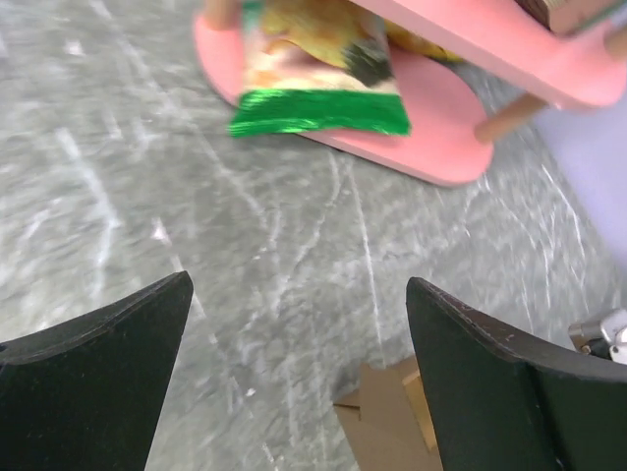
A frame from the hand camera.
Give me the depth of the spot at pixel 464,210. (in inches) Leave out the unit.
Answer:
19.8
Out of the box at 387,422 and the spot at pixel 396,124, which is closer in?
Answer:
box at 387,422
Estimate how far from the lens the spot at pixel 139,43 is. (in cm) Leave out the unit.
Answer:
38.8
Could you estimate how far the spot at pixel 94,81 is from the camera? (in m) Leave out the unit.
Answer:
0.359
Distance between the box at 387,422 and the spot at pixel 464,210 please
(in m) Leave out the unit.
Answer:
0.312
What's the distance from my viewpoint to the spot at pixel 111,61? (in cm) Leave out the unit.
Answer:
37.1
